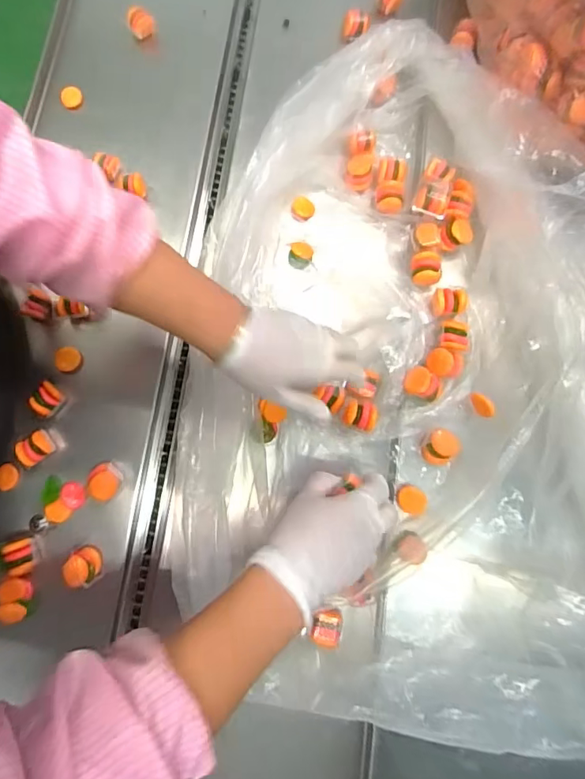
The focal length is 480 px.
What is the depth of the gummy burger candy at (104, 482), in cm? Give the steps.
Endpoints: (104, 462), (104, 502)
Physical size: about 4.2 cm
Size in the image = 502 - 462 = 40 px
Distance = focal length * physical size / size in the image = 480 * 4.2 / 40 = 50.4 cm
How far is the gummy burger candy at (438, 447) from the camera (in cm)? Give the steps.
Endpoints: (421, 447), (460, 447)
Physical size: about 4.0 cm
Size in the image = 460 - 421 = 39 px
Distance = focal length * physical size / size in the image = 480 * 4.0 / 39 = 49.2 cm
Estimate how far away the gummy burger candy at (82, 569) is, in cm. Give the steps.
Endpoints: (82, 546), (82, 588)
Physical size: about 4.3 cm
Size in the image = 588 - 546 = 42 px
Distance = focal length * physical size / size in the image = 480 * 4.3 / 42 = 49.1 cm
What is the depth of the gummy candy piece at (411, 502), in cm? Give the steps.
Endpoints: (411, 484), (411, 516)
Physical size: about 3.3 cm
Size in the image = 516 - 484 = 32 px
Distance = focal length * physical size / size in the image = 480 * 3.3 / 32 = 49.5 cm
